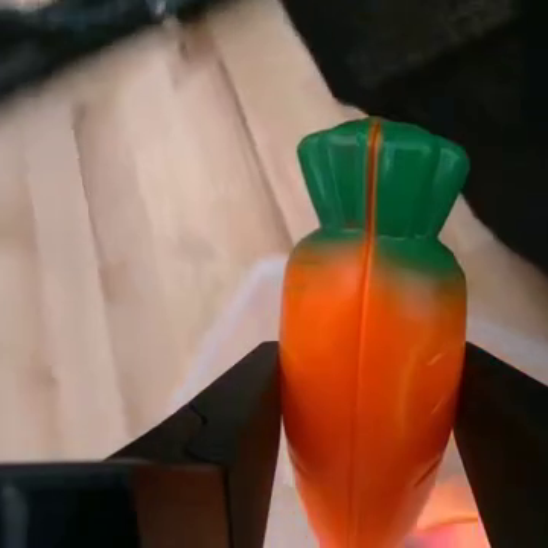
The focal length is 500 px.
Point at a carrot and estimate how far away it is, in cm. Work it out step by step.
Pixel: (373, 299)
Endpoints: (280, 332), (464, 334)
Span in pixels = √((464 - 280)² + (334 - 332)²) = 184 px
True span ≈ 3.5 cm
Distance from the camera = focal length · true span / span in pixels = 500 · 3.5 / 184 = 9.5 cm
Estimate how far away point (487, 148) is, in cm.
30.2
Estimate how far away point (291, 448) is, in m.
0.100
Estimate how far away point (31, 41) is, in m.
0.429
